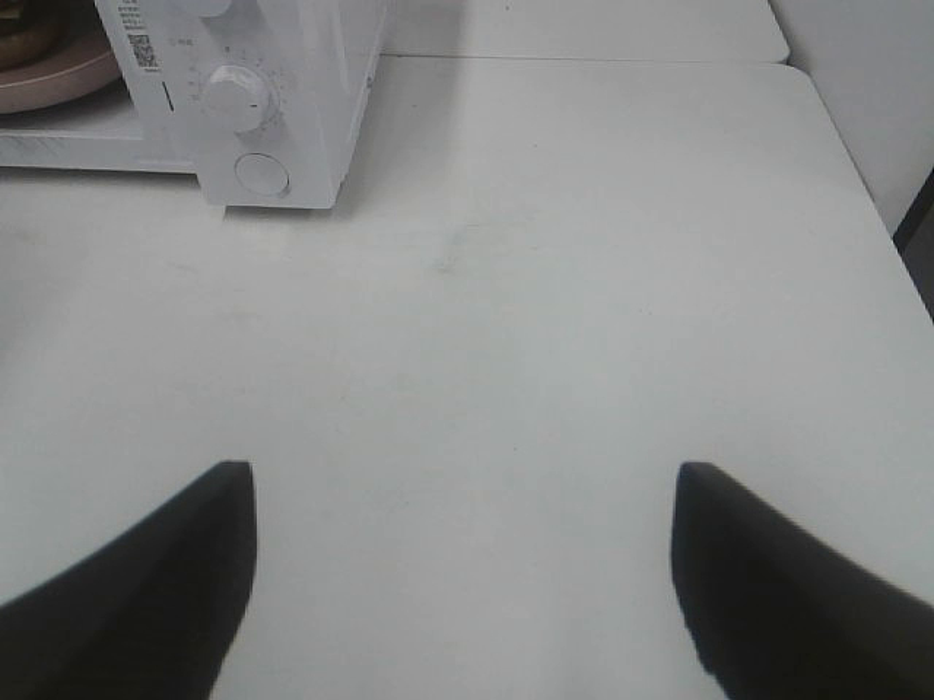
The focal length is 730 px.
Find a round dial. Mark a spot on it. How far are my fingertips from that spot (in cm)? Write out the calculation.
Where the fingertips would meet: pixel (468, 511), depth ~ 12.0 cm
Round dial: pixel (238, 98), depth ~ 44.1 cm
Forward = object depth - fingertip depth = 44.1 - 12.0 = 32.1 cm
Right of the fingertips ~ -13.8 cm
Down from the fingertips ~ -16.6 cm
Straight-line distance = sqrt(forward**2 + right**2 + down**2) = sqrt(32.1**2 + (-13.8)**2 + (-16.6)**2) = 38.7 cm
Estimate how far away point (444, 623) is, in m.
0.342
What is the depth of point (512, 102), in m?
0.647
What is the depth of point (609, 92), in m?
0.658
